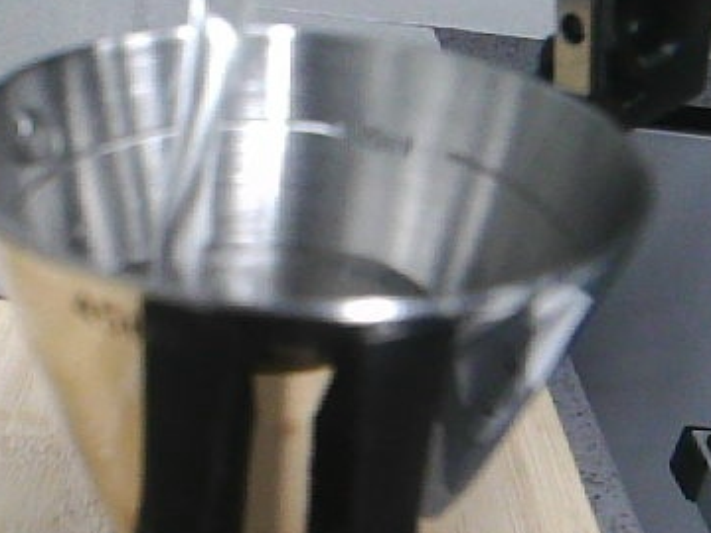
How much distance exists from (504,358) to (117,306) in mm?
30

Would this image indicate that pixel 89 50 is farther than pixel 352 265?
No

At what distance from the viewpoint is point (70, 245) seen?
120 mm

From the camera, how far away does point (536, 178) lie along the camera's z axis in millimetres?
124

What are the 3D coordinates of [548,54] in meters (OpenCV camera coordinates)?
(0.029, -0.033, 0.155)

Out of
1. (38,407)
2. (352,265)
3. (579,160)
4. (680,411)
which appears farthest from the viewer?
(680,411)

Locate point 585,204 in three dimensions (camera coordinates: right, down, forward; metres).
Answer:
(0.026, -0.007, 0.116)

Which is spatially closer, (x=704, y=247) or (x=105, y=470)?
(x=105, y=470)

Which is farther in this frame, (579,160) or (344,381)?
(579,160)

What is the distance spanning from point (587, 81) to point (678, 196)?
0.686m

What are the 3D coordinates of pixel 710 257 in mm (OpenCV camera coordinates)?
(282, -7, 817)

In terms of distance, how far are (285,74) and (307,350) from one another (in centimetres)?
8.1

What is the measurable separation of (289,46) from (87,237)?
0.038m

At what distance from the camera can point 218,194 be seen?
143mm

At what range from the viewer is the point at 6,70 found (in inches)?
21.28

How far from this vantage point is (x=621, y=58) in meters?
0.142

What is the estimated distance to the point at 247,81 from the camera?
0.137m

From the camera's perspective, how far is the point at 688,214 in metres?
0.802

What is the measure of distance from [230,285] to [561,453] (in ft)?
0.560

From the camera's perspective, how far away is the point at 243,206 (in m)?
0.144

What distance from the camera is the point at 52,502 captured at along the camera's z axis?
238mm

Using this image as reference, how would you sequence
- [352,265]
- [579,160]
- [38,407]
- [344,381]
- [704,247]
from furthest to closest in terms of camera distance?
[704,247], [38,407], [352,265], [579,160], [344,381]
